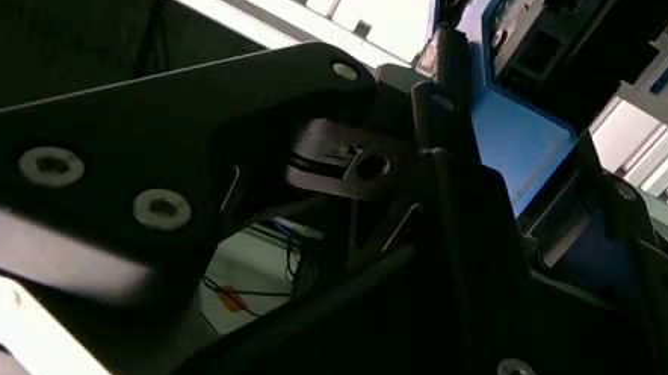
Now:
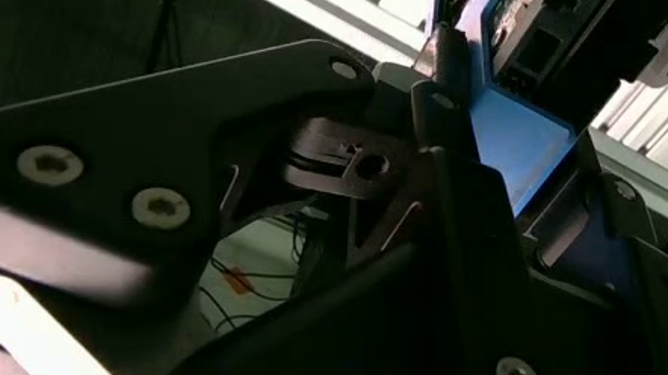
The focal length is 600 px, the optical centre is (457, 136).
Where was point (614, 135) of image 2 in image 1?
[631, 179]
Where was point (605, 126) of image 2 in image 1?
[623, 169]
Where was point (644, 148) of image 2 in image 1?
[665, 194]
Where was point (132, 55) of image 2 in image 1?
[120, 66]
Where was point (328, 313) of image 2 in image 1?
on the gripper
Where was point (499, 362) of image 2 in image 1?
on the gripper
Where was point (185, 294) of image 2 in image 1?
on the gripper
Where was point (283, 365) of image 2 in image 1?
on the gripper
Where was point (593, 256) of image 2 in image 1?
on the gripper
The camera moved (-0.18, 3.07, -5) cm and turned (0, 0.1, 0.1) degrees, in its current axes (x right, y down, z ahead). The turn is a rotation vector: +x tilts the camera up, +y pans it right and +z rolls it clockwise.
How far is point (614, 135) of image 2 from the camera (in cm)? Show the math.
Match in image 1: (631, 179)
Lens distortion: small
Without the rotation = (631, 179) rotated by (0, -0.1, -0.1) degrees = (630, 179)
Parallax in y = 179 − 135 = 44 px
Pixels from centre = 179 − 136 = 43 px
Depth = (focal length × move down − pixels from centre × move ahead) / parallax = (600 × 3.07 − 43 × (-5)) / 44 = (1842 − (-215)) / 44 = 2057 / 44 = 46.8 cm
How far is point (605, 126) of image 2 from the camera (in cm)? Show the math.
Match in image 1: (623, 169)
Lens distortion: small
Without the rotation = (623, 169) rotated by (0, -0.1, -0.1) degrees = (622, 169)
Parallax in y = 169 − 126 = 43 px
Pixels from centre = 169 − 136 = 33 px
Depth = (focal length × move down − pixels from centre × move ahead) / parallax = (600 × 3.07 − 33 × (-5)) / 43 = (1842 − (-165)) / 43 = 2007 / 43 = 46.7 cm
